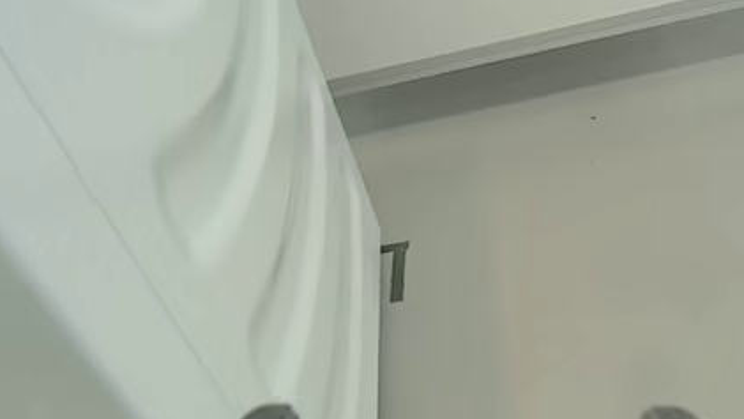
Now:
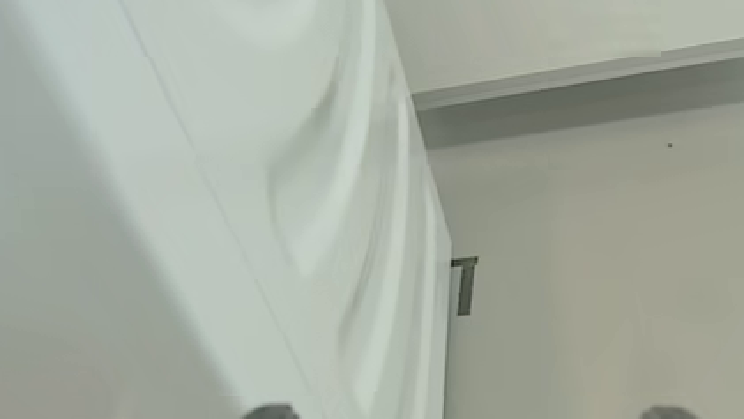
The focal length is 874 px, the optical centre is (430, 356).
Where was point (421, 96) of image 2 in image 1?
[339, 81]
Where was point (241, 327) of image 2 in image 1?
[130, 329]
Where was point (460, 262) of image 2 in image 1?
[390, 248]
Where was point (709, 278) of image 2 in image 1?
[639, 248]
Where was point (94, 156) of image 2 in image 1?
out of view
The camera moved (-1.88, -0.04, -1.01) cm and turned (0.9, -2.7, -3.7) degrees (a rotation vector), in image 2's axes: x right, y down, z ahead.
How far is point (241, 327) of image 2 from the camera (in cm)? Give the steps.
Match in image 1: (130, 329)
Lens distortion: small
Corrected for the turn = (130, 329) rotated by (-0.9, 2.7, 3.7) degrees = (177, 325)
Parallax in x = 177 - 241 = -64 px
Pixels from centre = 177 - 430 = -253 px
Depth = (focal length * move right - pixels from centre * move ahead) / parallax = (874 * (-1.88) - (-253) * (-1.01)) / (-64) = (-1643.12 - 255.53) / (-64) = -1898.65 / (-64) = 29.7 cm
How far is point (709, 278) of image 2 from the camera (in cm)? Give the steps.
Match in image 1: (639, 248)
Lens distortion: small
Corrected for the turn = (639, 248) rotated by (-0.9, 2.7, 3.7) degrees = (689, 276)
Parallax in x = 689 - 709 = -20 px
Pixels from centre = 689 - 430 = 259 px
Depth = (focal length * move right - pixels from centre * move ahead) / parallax = (874 * (-1.88) - 259 * (-1.01)) / (-20) = (-1643.12 - (-261.59)) / (-20) = -1381.53 / (-20) = 69.1 cm
